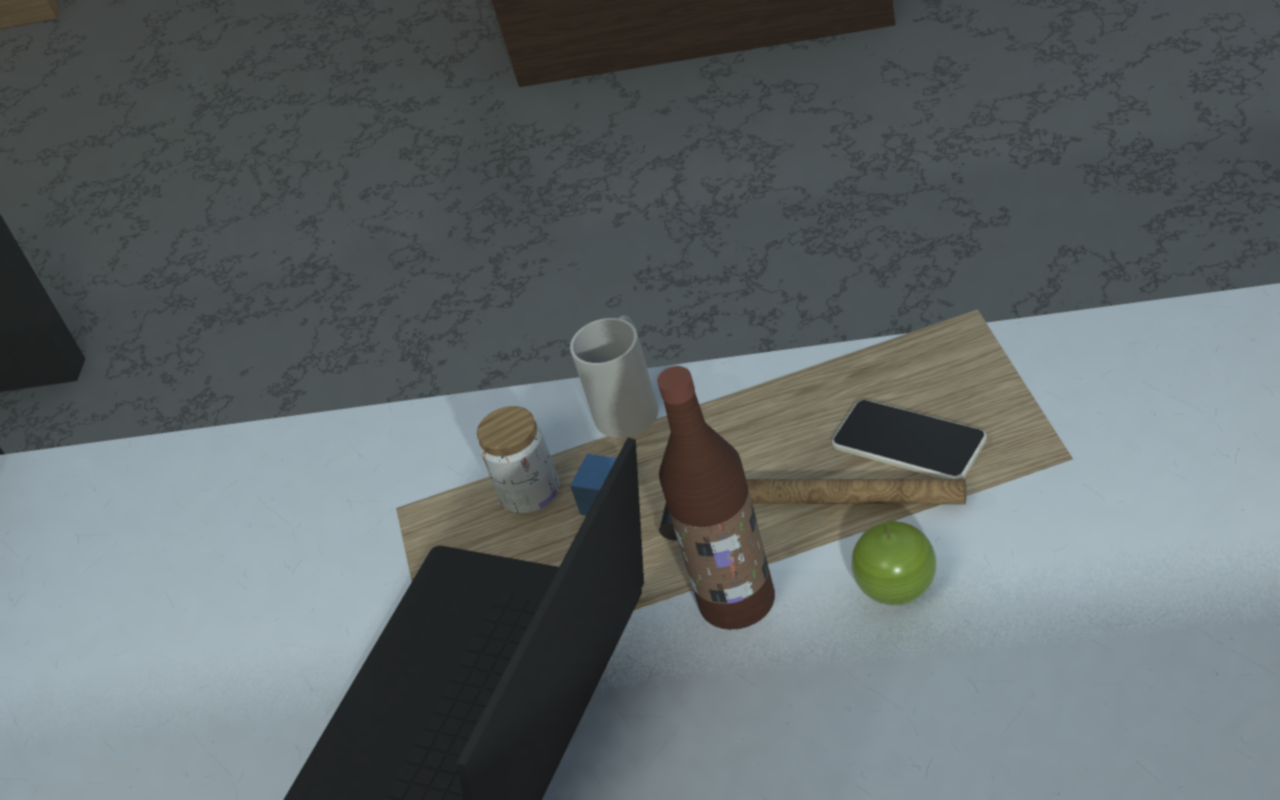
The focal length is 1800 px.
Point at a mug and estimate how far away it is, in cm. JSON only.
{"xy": [614, 377], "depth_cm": 188.0}
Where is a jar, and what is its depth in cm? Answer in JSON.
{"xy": [517, 459], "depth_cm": 183.1}
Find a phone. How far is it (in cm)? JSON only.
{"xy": [909, 440], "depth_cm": 183.6}
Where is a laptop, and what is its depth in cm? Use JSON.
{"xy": [466, 656], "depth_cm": 175.3}
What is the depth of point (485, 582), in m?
1.818
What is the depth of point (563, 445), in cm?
195.4
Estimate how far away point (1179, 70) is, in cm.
320.4
